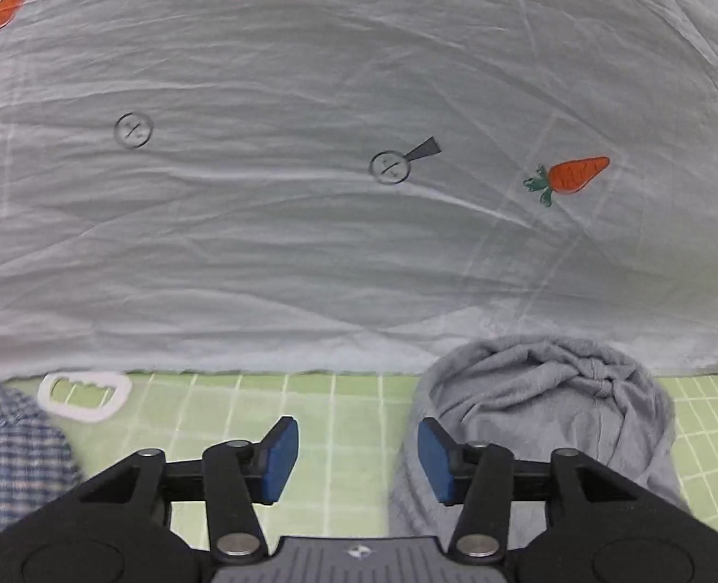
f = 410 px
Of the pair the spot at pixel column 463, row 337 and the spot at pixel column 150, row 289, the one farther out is the spot at pixel column 463, row 337.
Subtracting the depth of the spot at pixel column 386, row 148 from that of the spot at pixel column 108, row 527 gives -0.216 m.
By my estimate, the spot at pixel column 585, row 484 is 0.080 m from the camera.
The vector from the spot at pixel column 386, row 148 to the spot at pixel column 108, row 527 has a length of 0.265 m.
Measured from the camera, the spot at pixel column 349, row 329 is 0.341 m away.
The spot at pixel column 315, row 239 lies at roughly 0.304 m from the camera.
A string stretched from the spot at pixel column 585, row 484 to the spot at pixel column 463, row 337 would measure 0.270 m.
